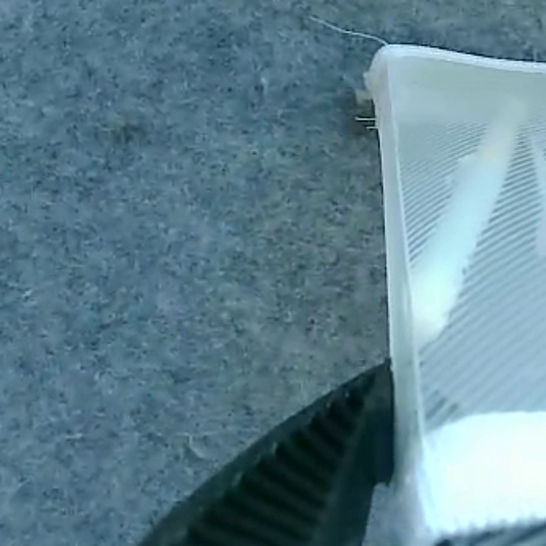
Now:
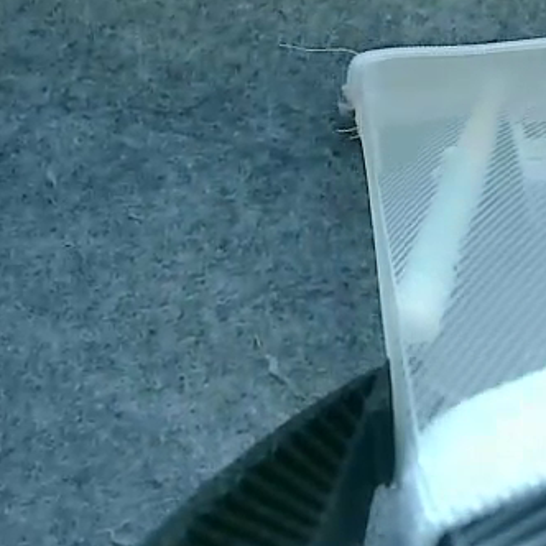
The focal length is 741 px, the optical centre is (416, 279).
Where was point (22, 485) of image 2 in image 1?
[121, 359]
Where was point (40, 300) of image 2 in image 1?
[207, 192]
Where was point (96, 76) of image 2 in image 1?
[341, 6]
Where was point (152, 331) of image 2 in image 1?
[300, 266]
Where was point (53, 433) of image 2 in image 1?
[170, 322]
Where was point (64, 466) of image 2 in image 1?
[169, 357]
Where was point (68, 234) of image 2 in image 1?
[257, 142]
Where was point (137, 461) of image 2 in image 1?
[239, 381]
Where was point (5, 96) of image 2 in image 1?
out of view
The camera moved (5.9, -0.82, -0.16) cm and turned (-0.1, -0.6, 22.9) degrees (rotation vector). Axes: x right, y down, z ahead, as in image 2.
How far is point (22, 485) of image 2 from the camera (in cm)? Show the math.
Match in image 1: (121, 359)
Lens distortion: small
Without the rotation = (121, 359) rotated by (0.1, 0.6, -22.9) degrees = (184, 464)
Parallax in x = 184 - 22 = 162 px
Pixels from centre = 184 - 416 = -232 px
Depth = (focal length * move right - pixels from centre * move ahead) / parallax = (741 * 5.9 - (-232) * (-0.16)) / 162 = (4371.9 - 37.12) / 162 = 4334.78 / 162 = 26.8 cm
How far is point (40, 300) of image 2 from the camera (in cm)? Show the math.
Match in image 1: (207, 192)
Lens distortion: small
Without the rotation = (207, 192) rotated by (0.1, 0.6, -22.9) degrees = (198, 277)
Parallax in x = 198 - 40 = 158 px
Pixels from centre = 198 - 416 = -218 px
Depth = (focal length * move right - pixels from centre * move ahead) / parallax = (741 * 5.9 - (-218) * (-0.16)) / 158 = (4371.9 - 34.88) / 158 = 4337.02 / 158 = 27.4 cm
